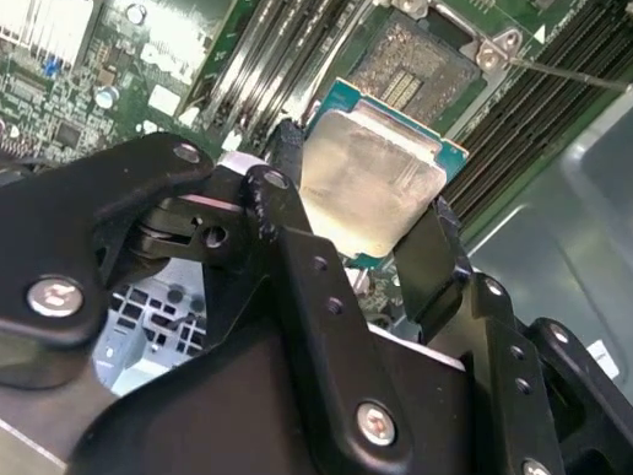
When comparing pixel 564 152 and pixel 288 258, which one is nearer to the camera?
pixel 288 258

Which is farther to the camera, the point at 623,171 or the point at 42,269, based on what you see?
the point at 623,171

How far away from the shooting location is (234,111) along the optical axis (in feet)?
0.770

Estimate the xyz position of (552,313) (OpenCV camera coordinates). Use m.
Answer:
(0.103, 0.033, 0.212)

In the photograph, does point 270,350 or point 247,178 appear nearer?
point 270,350

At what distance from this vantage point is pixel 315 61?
0.732 feet

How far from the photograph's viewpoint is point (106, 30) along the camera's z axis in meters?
0.219

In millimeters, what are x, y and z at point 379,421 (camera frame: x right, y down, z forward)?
(8, 24, 63)

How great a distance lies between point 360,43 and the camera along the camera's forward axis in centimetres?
21.6

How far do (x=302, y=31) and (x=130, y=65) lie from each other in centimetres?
8.4

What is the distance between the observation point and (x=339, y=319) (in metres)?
0.076

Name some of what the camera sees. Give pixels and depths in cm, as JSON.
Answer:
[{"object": "cpu", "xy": [372, 183], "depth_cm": 14.1}, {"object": "dark socket bed", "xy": [415, 59], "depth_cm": 21.7}]

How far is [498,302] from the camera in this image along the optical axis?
113 millimetres

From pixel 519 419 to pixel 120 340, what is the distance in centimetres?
26.5

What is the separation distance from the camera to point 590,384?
0.323 feet

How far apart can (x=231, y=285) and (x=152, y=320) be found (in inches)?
9.37

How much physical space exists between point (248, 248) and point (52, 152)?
20.6 centimetres

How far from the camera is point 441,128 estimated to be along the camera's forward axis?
0.240 meters
